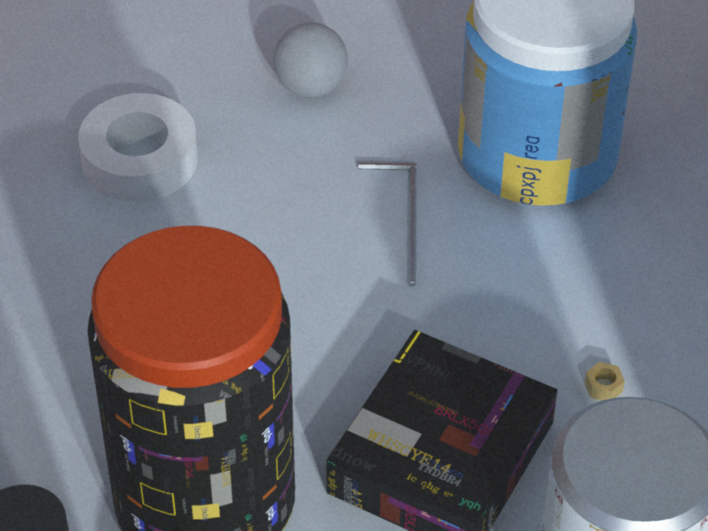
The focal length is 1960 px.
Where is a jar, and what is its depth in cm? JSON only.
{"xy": [194, 383], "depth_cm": 76.1}
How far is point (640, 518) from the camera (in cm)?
73.7
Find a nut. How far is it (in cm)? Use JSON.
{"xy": [606, 374], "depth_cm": 93.1}
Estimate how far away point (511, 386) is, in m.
0.90
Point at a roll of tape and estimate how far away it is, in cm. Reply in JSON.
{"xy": [141, 169], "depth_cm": 99.6}
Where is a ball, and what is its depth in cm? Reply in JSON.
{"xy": [310, 60], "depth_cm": 102.9}
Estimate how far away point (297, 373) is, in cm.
93.5
